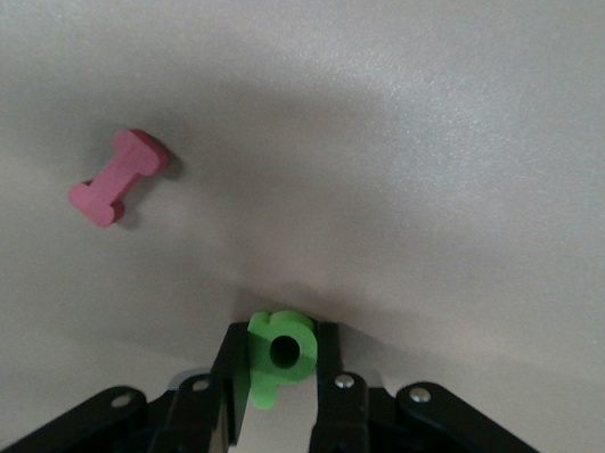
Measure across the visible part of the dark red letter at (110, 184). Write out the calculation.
Actual size ≈ 3.4 cm
Edges: (84, 214), (153, 137)
Apparent size = √((153 − 84)² + (214 − 137)²) = 103 px
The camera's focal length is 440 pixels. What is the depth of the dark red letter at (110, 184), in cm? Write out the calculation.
Distance = focal length × actual size ÷ apparent size = 440 × 3.4 ÷ 103 = 14.5 cm
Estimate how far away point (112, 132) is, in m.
0.145
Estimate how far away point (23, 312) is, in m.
0.154
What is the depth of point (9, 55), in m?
0.142
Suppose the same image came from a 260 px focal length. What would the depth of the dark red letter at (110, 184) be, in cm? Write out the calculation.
Distance = focal length × actual size ÷ apparent size = 260 × 3.4 ÷ 103 = 8.6 cm
